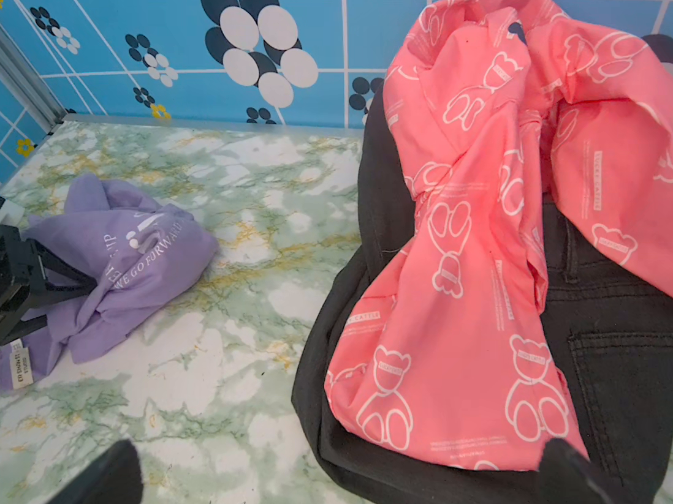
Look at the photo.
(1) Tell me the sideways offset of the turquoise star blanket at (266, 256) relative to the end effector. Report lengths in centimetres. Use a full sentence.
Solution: I don't see the turquoise star blanket anywhere in the frame.
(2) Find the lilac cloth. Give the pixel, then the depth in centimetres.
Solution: (131, 263), 40.9 cm
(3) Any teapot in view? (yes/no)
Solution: No
